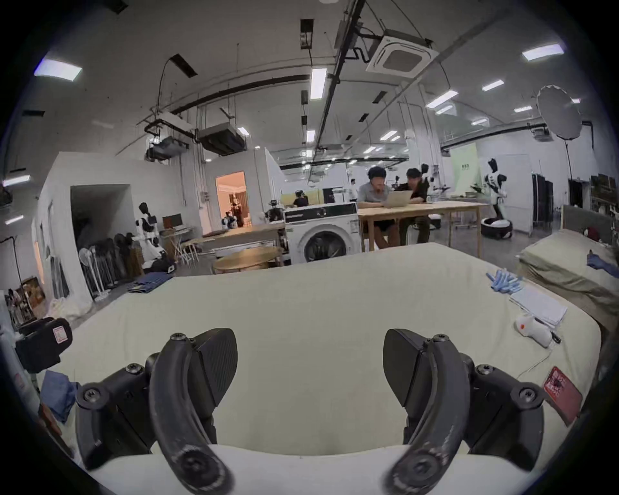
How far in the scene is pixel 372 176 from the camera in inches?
78.19

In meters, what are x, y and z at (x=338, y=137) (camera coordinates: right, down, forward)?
(1.350, -5.120, 7.441)

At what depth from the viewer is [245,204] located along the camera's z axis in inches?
244.55

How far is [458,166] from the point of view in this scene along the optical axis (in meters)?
3.502

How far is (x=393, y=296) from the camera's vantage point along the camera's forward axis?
1.706 feet

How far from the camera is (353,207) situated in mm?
1384

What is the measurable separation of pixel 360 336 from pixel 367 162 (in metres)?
8.475

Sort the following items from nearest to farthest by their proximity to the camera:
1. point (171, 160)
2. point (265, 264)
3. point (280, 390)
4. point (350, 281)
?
point (280, 390)
point (350, 281)
point (265, 264)
point (171, 160)

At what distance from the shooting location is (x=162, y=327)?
451mm

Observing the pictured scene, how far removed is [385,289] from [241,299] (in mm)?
518

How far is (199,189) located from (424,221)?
6273 mm

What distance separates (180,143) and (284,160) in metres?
4.495

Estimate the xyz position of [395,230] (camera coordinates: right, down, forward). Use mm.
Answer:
(1026, -204, 2032)

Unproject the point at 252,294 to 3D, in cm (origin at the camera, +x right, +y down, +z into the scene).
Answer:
(-22.0, 18.3, 67.6)

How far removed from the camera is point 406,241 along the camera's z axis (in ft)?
7.381

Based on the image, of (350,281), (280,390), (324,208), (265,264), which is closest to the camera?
(280,390)

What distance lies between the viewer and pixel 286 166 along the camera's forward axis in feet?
24.805

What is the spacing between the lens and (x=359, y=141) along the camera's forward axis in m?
7.370

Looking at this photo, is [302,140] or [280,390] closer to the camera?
[280,390]

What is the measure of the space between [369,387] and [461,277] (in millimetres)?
548

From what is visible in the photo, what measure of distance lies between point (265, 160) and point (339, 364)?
6.483m

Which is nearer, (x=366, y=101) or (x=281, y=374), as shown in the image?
(x=281, y=374)

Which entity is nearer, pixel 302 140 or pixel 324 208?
pixel 324 208
